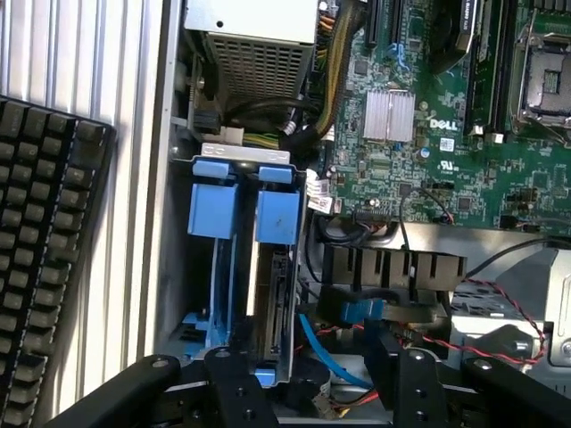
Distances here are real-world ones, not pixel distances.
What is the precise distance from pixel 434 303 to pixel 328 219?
116mm

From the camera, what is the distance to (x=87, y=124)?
29.4 centimetres

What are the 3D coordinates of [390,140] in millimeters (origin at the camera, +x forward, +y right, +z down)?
(314, 94, -70)

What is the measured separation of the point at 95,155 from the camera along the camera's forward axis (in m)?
0.305

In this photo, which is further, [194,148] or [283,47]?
[194,148]

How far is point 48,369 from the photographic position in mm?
315

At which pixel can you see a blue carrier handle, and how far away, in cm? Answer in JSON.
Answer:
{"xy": [277, 217], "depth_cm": 18.0}

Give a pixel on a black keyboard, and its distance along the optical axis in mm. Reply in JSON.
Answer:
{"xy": [45, 251], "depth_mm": 298}

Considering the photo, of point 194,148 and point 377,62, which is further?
point 377,62

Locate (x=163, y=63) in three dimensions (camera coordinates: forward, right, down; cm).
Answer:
(16.1, -5.6, -7.1)

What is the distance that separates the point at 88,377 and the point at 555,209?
0.482 meters

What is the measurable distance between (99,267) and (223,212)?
0.219 m

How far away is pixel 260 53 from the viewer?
0.600 feet

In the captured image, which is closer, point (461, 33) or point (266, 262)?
point (266, 262)

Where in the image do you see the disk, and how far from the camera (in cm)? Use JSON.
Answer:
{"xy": [272, 308], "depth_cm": 18.7}

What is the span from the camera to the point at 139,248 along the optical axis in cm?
33.4

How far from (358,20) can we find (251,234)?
168mm

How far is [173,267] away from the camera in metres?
0.194

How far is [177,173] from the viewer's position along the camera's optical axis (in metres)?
0.182

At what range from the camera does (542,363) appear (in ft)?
0.833
